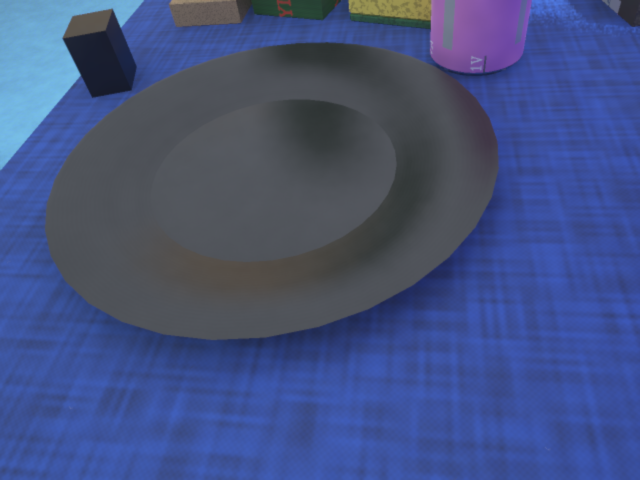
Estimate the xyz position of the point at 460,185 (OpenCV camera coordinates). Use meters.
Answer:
(0.074, -0.029, 0.272)

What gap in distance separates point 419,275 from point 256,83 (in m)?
0.218

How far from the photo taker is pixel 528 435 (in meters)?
0.196

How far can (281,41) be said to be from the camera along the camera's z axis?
17.38 inches

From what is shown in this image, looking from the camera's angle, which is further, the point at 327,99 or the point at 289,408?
the point at 327,99

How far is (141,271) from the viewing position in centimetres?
26.2

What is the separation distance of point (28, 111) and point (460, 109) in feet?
6.980

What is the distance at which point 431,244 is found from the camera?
9.64 inches

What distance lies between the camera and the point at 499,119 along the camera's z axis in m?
0.330

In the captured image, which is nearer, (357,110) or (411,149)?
(411,149)

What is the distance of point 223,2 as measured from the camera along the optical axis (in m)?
0.463

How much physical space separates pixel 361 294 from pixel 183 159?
0.170 metres

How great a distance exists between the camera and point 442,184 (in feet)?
0.910

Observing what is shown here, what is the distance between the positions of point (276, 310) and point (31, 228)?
0.594ft

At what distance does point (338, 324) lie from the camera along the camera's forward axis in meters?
0.240

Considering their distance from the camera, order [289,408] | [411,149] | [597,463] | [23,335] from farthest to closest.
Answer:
[411,149]
[23,335]
[289,408]
[597,463]

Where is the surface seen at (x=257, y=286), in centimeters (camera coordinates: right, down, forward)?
(-3.0, 2.2, 24.8)

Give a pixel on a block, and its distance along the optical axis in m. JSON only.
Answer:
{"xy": [100, 52], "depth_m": 0.391}
